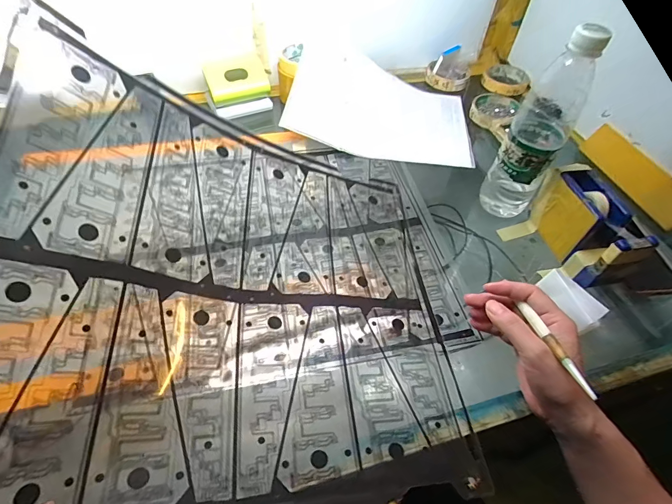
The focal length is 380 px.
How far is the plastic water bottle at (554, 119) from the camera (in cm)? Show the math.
Edges: (593, 23), (497, 216)
Real size: about 25.0 cm
Size in pixels = sqrt((593 - 497)^2 + (216 - 23)^2) = 216 px
Depth = focal length * real size / size in pixels = 380 * 25.0 / 216 = 44.0 cm
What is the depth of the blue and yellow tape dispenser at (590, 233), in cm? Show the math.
Edges: (551, 173), (644, 271)
Real size: about 15.5 cm
Size in pixels = sqrt((644 - 551)^2 + (271 - 173)^2) = 135 px
Depth = focal length * real size / size in pixels = 380 * 15.5 / 135 = 43.6 cm
